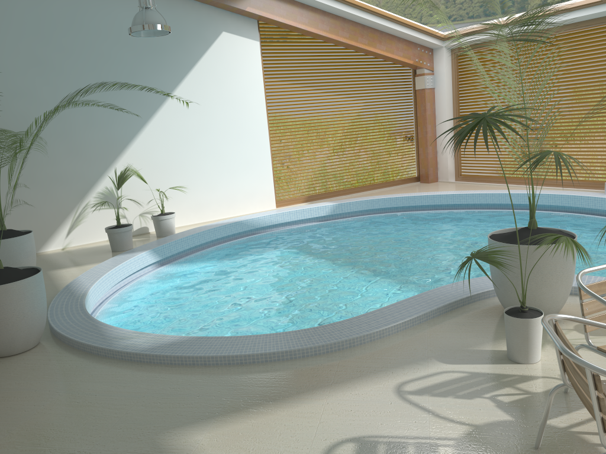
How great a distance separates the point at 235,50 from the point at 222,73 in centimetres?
51

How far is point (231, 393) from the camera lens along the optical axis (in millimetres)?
3441

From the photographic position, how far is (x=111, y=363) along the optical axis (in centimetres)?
407

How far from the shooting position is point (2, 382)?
12.8 ft

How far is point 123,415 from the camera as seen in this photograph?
10.8 ft

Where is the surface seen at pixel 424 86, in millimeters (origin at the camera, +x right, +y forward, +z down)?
(2782, 12003, -3215)

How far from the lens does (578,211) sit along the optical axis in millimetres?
8996

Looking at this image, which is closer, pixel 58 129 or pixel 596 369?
pixel 596 369

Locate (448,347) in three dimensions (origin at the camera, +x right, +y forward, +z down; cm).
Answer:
(106, 382, 88)

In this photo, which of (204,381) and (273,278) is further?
(273,278)

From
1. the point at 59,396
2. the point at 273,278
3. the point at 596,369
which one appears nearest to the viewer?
the point at 596,369

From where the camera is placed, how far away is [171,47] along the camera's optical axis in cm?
915

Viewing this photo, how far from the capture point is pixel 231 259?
8.00m

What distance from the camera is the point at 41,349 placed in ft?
14.7

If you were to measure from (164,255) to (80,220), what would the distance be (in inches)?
72.7

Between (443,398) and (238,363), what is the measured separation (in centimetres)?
149

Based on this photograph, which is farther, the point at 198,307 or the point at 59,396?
the point at 198,307

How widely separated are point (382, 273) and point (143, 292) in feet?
10.0

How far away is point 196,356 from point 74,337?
1.29 meters

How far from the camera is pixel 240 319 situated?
5475 mm

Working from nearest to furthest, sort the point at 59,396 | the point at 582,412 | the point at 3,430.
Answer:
the point at 582,412
the point at 3,430
the point at 59,396

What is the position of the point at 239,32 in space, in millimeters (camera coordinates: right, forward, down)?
(-1186, 9783, -3624)

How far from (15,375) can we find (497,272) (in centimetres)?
383
